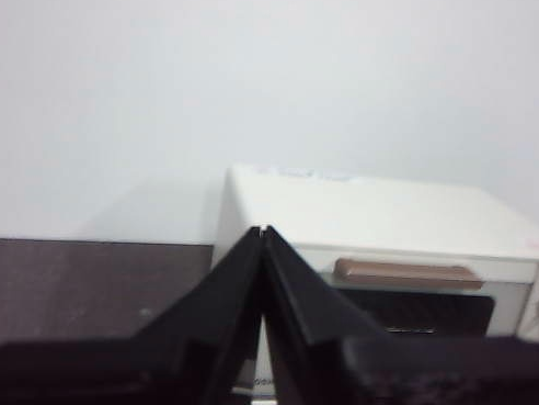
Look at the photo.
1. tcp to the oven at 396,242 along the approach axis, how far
0.317 metres.
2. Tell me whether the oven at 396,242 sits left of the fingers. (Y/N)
N.
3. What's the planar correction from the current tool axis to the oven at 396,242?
Right: 0.131 metres / down: 0.191 metres.
